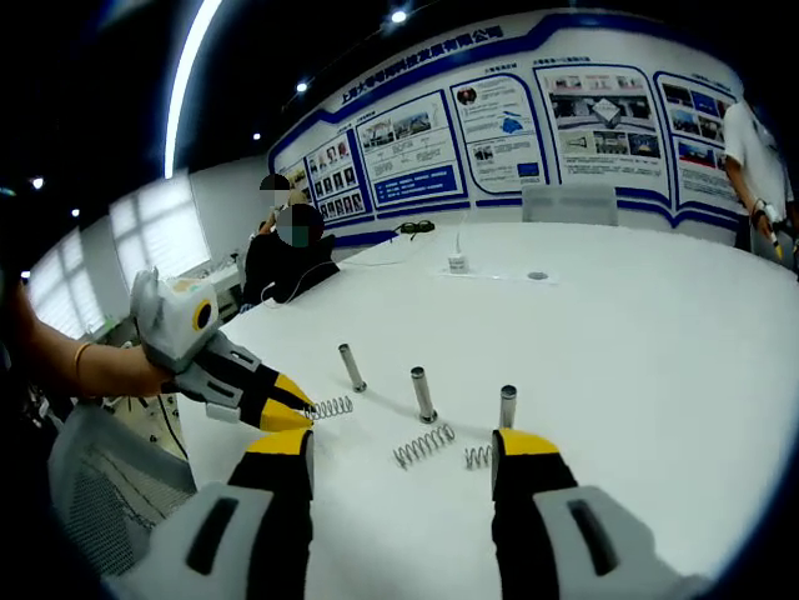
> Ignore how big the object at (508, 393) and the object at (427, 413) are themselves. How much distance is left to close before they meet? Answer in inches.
2.5
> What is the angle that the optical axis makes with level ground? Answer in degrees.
22
